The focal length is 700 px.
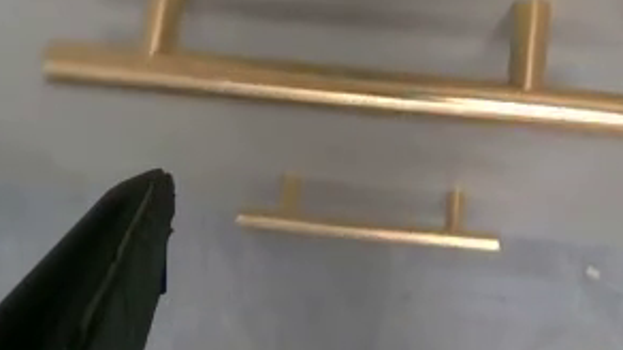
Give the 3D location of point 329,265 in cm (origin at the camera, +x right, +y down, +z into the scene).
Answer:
(1.7, 7.9, 60.3)

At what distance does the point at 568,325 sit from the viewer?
0.553 metres

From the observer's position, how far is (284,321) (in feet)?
1.954

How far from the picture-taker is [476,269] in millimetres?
578

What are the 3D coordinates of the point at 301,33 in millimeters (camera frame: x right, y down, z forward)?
(-2, -48, 241)

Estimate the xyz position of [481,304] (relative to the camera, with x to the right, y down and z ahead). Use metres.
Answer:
(0.142, 0.108, 0.568)

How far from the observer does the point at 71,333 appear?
0.086 metres

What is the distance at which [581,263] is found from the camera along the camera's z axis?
56.2 centimetres

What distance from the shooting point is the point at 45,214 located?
25.87 inches

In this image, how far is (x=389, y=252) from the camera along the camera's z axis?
591mm

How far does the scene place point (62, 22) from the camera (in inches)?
10.43

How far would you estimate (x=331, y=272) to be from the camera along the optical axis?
0.599 meters
